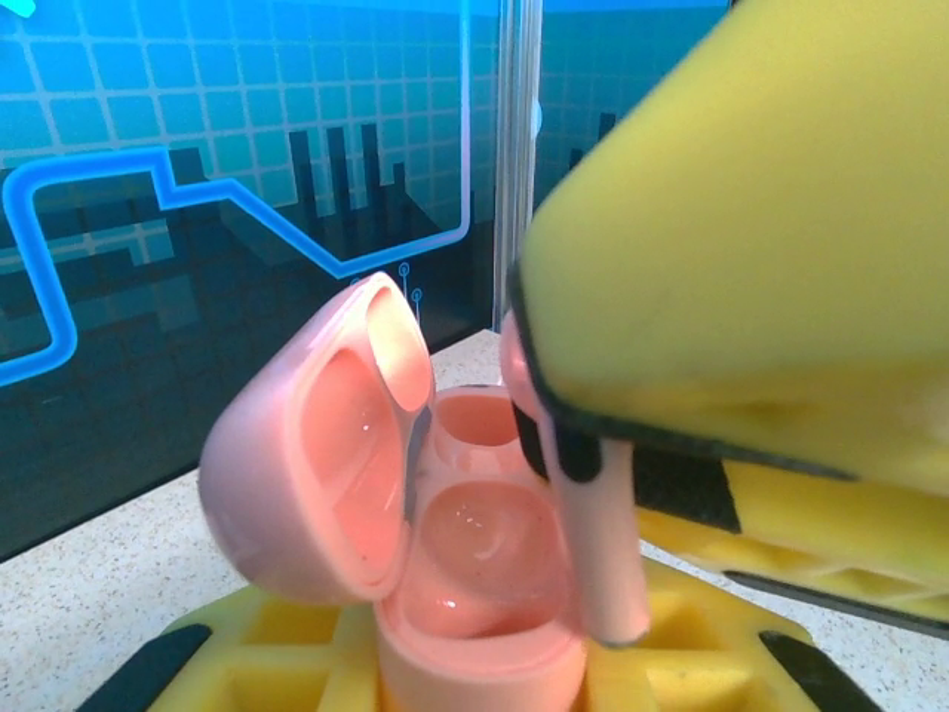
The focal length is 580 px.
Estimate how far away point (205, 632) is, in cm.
6.5
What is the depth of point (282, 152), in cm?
54.4
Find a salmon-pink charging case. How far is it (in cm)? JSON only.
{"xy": [307, 473], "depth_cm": 5.2}
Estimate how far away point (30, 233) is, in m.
0.416
